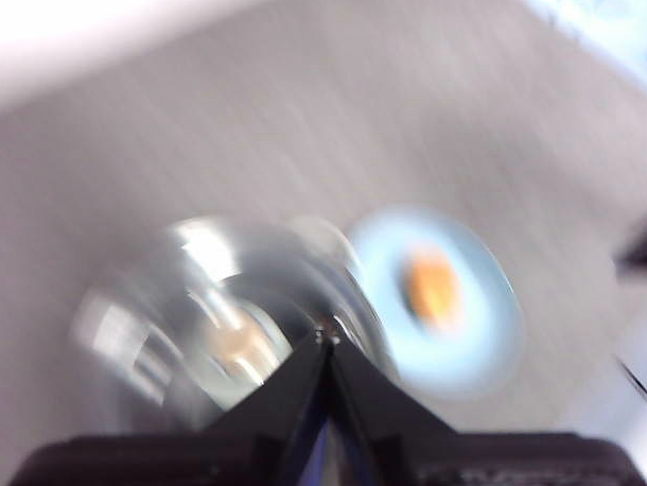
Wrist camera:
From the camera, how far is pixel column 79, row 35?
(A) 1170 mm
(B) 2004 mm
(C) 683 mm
C
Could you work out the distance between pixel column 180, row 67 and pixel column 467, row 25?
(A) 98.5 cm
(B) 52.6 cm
B
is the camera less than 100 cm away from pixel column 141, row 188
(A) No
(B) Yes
B
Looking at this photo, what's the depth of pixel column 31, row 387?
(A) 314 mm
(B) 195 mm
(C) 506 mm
C
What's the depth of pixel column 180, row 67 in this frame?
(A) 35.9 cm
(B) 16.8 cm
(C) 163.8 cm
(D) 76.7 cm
D
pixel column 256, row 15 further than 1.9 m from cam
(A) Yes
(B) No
B
